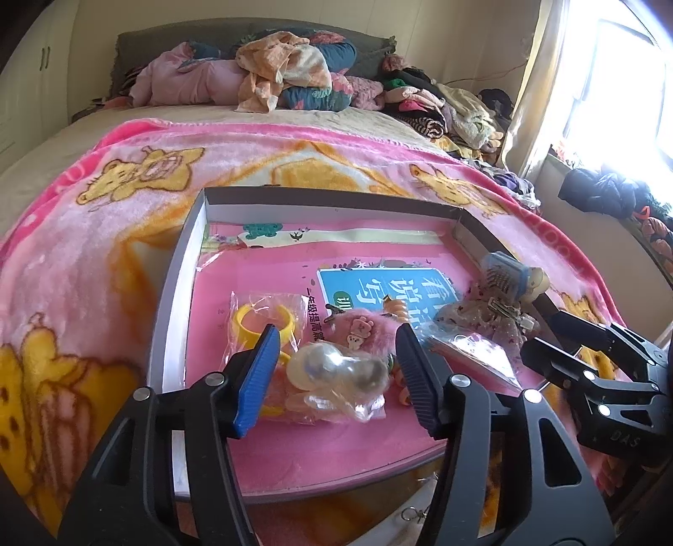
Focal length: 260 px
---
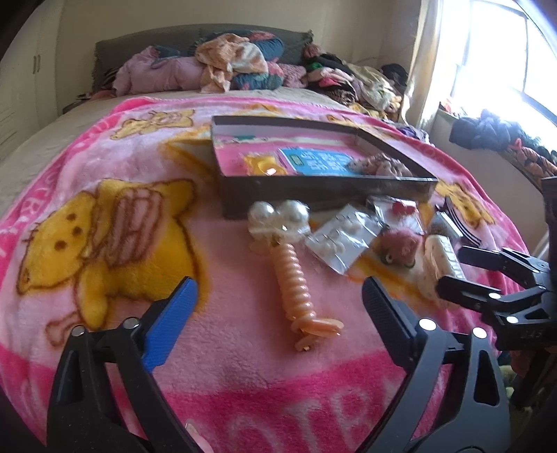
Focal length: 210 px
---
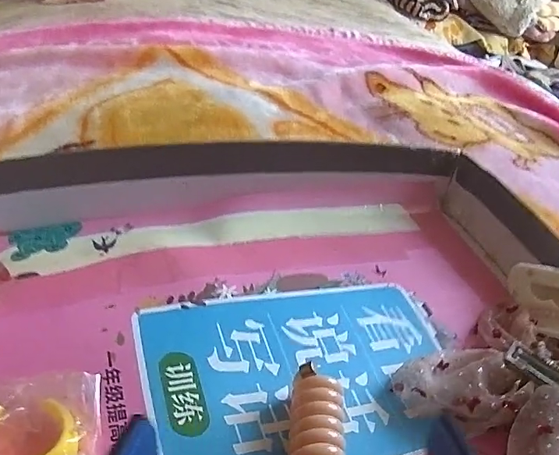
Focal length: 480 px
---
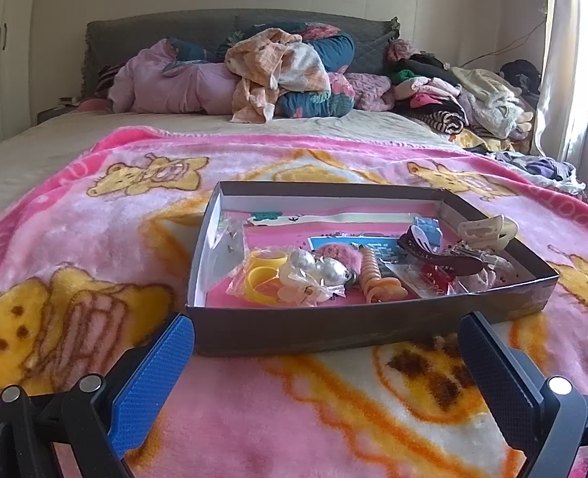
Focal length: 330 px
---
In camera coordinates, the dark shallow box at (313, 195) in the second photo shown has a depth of 189 mm.
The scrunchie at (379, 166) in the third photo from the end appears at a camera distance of 276 mm.
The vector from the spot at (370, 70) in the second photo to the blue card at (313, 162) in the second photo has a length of 2005 mm.
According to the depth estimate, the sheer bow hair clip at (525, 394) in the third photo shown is 149 mm from the camera.
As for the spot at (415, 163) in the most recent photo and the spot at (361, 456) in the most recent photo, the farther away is the spot at (415, 163) in the most recent photo.
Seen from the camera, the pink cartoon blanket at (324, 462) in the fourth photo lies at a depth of 139 mm.
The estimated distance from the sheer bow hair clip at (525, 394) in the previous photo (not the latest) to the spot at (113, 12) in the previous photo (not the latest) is 779 mm.
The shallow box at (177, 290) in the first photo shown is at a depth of 131 mm.
